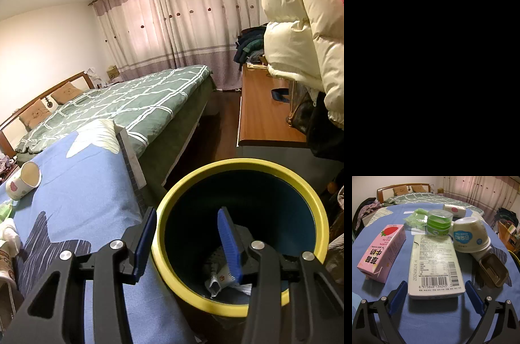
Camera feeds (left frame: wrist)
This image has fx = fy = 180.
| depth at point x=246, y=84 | 0.97 metres |
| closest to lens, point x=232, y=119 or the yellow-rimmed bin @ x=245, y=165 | The yellow-rimmed bin @ x=245, y=165 |
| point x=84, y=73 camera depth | 2.53 metres |
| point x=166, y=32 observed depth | 2.22 metres |
